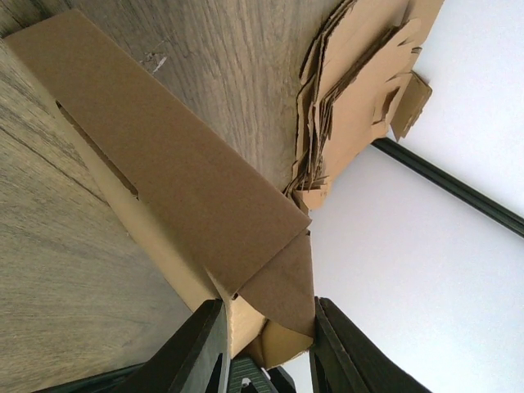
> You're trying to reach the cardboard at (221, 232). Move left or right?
Left
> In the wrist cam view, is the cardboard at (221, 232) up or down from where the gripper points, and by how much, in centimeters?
Up: 2.6 cm
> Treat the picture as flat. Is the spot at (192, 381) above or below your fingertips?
Below
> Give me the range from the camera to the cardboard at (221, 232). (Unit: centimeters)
8.9 cm
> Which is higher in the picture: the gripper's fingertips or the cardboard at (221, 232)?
The cardboard at (221, 232)
